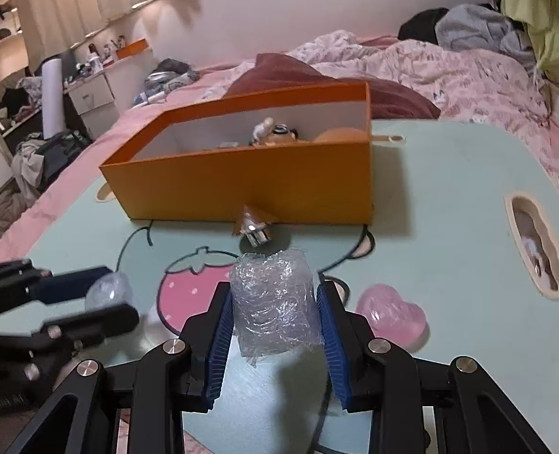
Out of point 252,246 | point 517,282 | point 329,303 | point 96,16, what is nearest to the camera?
point 329,303

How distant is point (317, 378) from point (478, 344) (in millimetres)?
95

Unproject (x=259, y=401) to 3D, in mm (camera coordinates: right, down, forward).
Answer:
(-11, 95, 139)

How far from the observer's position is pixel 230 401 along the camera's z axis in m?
0.141

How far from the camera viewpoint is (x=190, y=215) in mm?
256

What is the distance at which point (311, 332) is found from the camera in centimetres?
10.9

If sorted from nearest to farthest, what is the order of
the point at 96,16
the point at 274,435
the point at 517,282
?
the point at 274,435, the point at 517,282, the point at 96,16

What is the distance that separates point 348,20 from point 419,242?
4.584ft

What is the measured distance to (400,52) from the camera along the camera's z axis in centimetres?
78.2

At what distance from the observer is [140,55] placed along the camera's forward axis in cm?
134.6

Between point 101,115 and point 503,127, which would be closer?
point 503,127

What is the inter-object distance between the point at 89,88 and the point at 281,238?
1.669m

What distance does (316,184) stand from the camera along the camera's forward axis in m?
0.200

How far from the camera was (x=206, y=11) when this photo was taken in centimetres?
122.2

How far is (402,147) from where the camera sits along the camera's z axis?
0.924 feet

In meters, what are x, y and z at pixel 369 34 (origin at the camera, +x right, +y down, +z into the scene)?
(0.441, -0.932, 1.155)

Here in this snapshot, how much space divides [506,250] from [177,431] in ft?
0.729

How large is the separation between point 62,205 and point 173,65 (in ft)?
3.451

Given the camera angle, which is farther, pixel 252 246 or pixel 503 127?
pixel 503 127

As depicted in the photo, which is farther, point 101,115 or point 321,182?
point 101,115

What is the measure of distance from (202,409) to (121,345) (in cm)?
15.0

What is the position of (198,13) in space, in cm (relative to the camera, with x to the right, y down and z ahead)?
(-43.6, -115.3, 123.6)

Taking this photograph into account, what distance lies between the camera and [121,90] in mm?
1304
